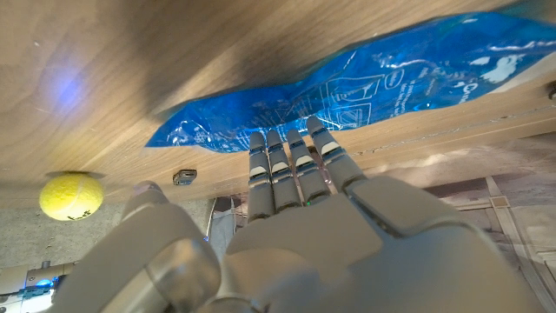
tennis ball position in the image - (72, 196)
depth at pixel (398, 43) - 109 mm
